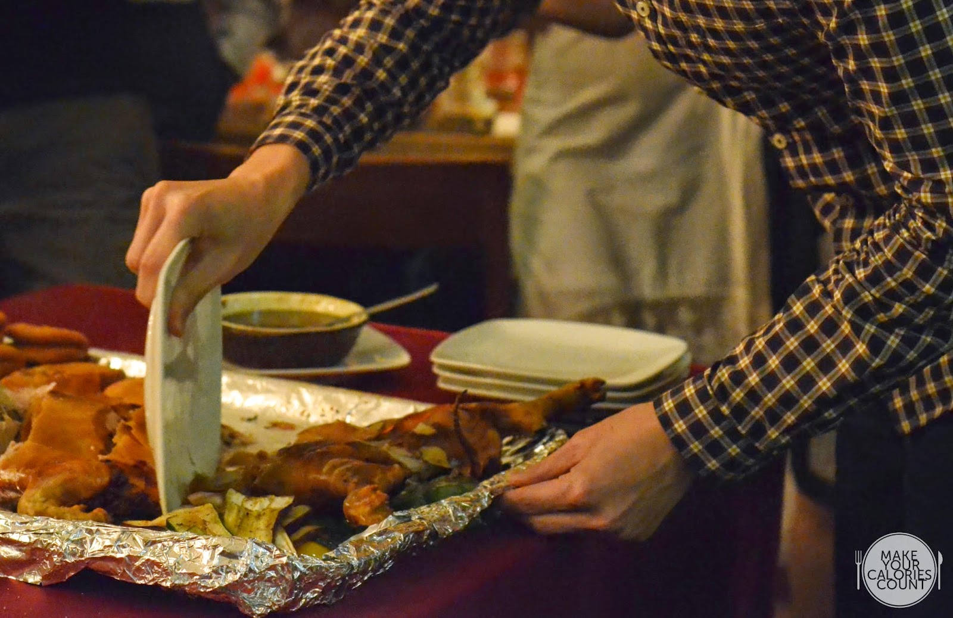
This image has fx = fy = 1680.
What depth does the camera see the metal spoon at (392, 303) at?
about 167.2 cm

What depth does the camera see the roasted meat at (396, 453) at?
about 130.4 cm

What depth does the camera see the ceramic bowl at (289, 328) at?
about 157.7 cm

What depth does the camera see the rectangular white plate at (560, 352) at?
about 162.8 cm

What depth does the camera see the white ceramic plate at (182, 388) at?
about 126.1 cm

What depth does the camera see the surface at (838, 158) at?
about 140.9 cm

